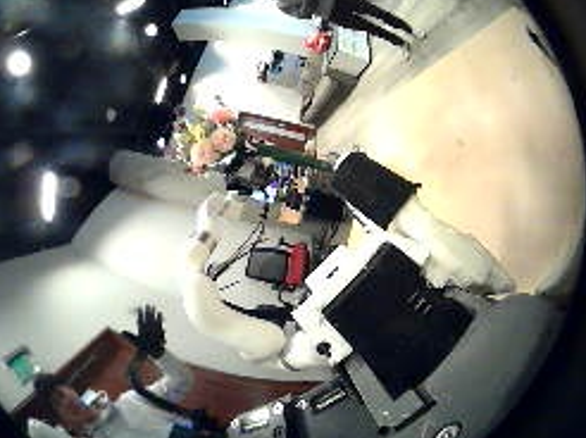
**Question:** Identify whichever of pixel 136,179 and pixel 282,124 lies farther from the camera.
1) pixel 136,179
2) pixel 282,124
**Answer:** 2

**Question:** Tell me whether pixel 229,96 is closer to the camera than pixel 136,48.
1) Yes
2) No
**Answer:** 2

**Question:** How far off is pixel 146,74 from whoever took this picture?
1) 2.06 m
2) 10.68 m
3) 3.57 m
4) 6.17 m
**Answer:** 1

